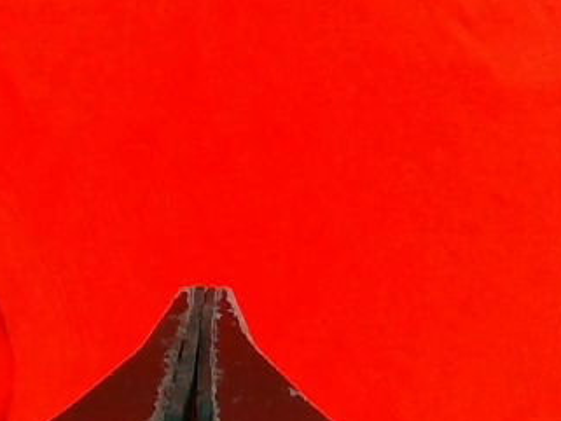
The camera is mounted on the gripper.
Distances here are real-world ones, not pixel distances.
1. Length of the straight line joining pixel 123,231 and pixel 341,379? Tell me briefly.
Straight line: 10.4 centimeters.
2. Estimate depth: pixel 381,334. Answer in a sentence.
Pixel 381,334 sits about 27.9 centimeters away.
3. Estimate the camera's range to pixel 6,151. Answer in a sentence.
I'd estimate 23.3 centimeters.
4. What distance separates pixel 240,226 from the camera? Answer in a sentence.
Pixel 240,226 sits about 25.8 centimeters away.
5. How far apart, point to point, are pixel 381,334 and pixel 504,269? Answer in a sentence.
I'd say 6.4 centimeters.
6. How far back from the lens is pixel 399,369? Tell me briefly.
Close to 28.1 centimeters.
